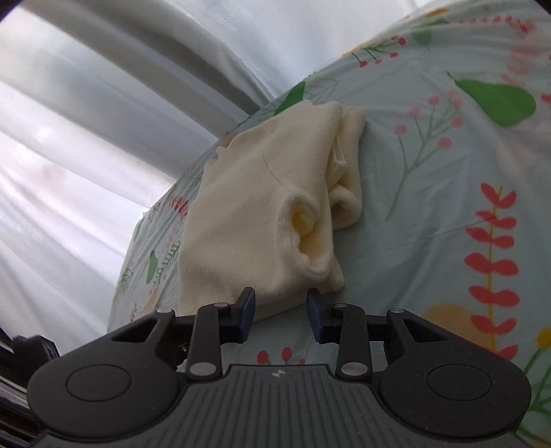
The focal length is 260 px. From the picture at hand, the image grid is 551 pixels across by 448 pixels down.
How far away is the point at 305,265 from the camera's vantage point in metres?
0.156

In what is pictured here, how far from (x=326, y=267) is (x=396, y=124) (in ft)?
0.476

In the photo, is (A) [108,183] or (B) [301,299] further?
(A) [108,183]

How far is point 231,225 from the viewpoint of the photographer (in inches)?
9.18

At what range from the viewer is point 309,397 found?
0.157 ft

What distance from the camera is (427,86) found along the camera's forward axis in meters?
0.188

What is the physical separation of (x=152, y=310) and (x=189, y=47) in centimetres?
48.9

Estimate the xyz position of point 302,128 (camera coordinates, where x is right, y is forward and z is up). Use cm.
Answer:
(2.1, 22.8, 10.0)

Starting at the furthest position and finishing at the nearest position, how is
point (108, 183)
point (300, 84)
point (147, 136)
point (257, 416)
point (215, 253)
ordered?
1. point (108, 183)
2. point (147, 136)
3. point (300, 84)
4. point (215, 253)
5. point (257, 416)

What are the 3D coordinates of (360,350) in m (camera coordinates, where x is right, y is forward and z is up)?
(0.023, 0.065, -0.033)

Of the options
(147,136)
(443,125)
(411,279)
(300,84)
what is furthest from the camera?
(147,136)

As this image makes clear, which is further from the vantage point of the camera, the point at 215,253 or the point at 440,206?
the point at 215,253

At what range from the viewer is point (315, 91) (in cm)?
32.7

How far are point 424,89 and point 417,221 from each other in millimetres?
144

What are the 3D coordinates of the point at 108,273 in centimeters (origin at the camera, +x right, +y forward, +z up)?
(-58.8, 73.9, -13.3)

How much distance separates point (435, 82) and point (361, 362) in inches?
9.82

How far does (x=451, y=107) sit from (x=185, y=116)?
497 mm

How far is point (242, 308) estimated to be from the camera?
0.338 feet

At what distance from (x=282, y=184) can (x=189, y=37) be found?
38.9cm

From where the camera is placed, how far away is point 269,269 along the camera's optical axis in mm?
181

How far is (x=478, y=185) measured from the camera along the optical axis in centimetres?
13.0

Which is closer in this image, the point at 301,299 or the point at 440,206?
the point at 440,206

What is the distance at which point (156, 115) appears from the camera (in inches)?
18.91
